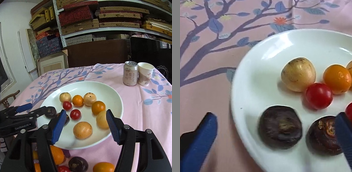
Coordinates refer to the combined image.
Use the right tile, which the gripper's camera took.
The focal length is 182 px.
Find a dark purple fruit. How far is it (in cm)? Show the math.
Pixel: (280, 131)
Endpoints: (258, 125), (302, 129)
Apparent span = √((302 - 258)² + (129 - 125)²) = 44 px
True span ≈ 4.0 cm
Distance = focal length × true span / apparent span = 182 × 4.0 / 44 = 16.5 cm
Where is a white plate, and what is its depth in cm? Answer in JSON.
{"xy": [266, 57], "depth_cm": 23.4}
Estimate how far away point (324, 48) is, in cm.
27.5
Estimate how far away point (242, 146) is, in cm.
16.5
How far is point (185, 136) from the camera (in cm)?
8.1
